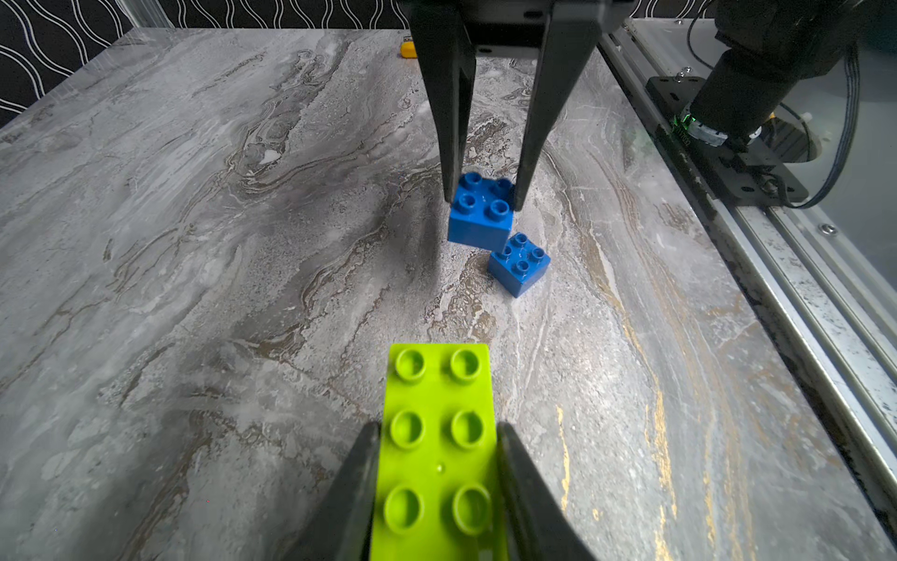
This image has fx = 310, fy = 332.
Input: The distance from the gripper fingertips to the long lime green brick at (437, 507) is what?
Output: 2.0 centimeters
